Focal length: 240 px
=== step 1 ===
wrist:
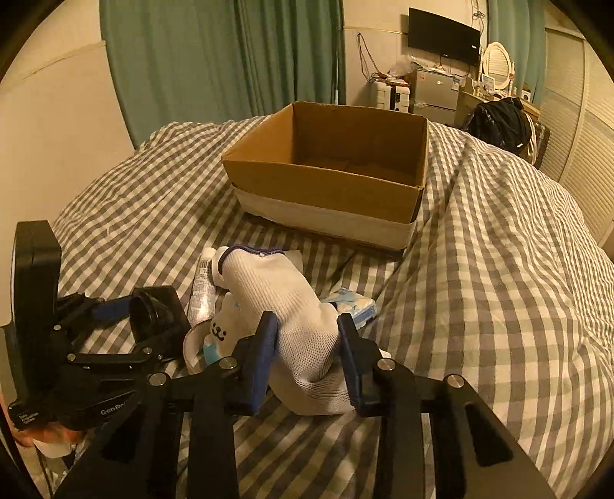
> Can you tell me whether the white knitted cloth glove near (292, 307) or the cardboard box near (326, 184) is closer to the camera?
white knitted cloth glove
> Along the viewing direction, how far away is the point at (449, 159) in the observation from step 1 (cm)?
35.0
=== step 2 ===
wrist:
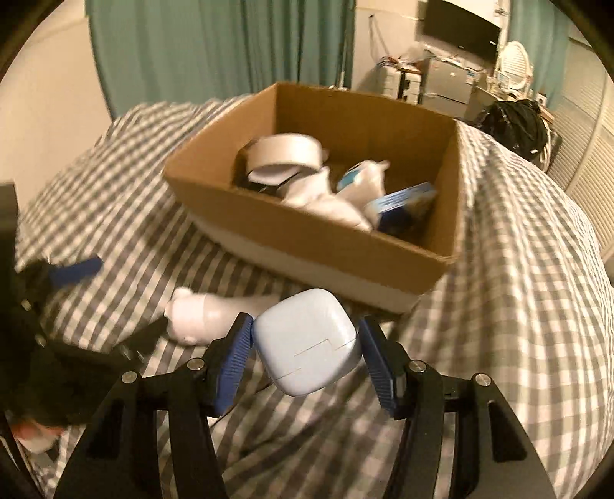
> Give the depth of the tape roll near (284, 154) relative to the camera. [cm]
21.5
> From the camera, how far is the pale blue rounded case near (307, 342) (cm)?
10.5
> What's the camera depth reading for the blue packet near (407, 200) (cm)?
20.2
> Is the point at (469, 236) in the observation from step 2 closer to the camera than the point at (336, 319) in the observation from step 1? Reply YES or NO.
NO.
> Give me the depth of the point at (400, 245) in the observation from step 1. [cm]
24.1
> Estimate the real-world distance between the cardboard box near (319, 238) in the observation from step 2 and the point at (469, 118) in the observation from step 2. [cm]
214.4
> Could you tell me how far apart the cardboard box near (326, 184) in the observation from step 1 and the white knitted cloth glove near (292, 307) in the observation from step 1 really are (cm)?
13.4
